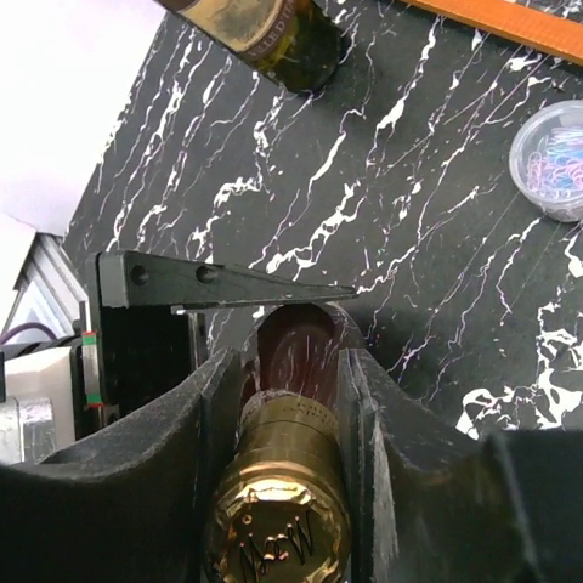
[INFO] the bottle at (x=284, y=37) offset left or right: left: 1.4 centimeters
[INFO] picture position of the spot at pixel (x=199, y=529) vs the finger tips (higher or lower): lower
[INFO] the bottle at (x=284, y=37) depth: 40.7 centimeters
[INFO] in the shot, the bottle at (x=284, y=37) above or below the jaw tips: above
